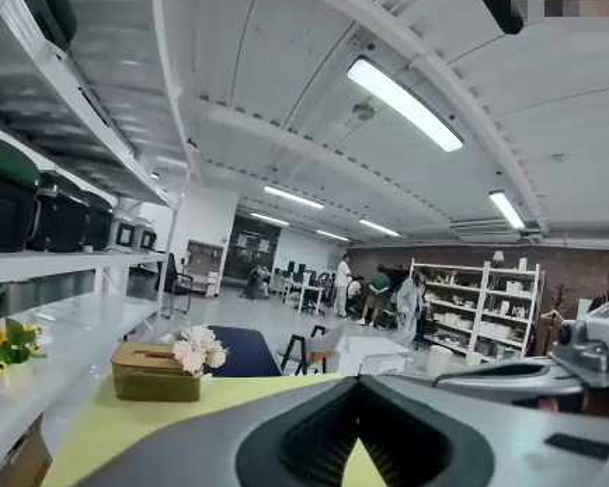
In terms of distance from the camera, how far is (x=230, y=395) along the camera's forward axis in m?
0.50

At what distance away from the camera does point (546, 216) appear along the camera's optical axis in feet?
7.24

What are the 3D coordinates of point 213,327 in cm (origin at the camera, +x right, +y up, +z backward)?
(-40.4, -35.1, -87.2)

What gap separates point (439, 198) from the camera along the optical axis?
3.42 meters

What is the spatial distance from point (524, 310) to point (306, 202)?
4598 mm

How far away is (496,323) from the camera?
2.78 m

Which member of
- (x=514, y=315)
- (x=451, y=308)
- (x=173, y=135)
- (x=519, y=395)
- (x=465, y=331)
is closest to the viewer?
(x=519, y=395)

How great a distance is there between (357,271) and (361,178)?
313.1 cm

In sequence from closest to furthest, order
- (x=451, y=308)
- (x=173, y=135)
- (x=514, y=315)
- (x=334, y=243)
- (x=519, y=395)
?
(x=519, y=395) < (x=173, y=135) < (x=514, y=315) < (x=451, y=308) < (x=334, y=243)

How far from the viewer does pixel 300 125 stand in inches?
106.75

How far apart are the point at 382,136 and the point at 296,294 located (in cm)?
415.3

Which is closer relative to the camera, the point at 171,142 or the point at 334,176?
the point at 171,142

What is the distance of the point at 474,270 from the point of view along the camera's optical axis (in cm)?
353.5

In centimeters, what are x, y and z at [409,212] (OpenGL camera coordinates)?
(229.6, 74.7, -438.1)

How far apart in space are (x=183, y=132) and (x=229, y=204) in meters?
4.44

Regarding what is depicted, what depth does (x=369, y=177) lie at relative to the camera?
333.0cm

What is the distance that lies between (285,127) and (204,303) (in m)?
3.66

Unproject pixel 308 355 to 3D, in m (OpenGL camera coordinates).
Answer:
(0.002, -0.847, -1.483)

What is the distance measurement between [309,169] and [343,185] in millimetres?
772

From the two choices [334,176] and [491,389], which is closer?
[491,389]

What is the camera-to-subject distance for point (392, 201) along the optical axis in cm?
416.8

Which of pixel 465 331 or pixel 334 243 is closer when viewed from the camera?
pixel 465 331

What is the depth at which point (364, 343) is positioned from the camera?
7.419 feet
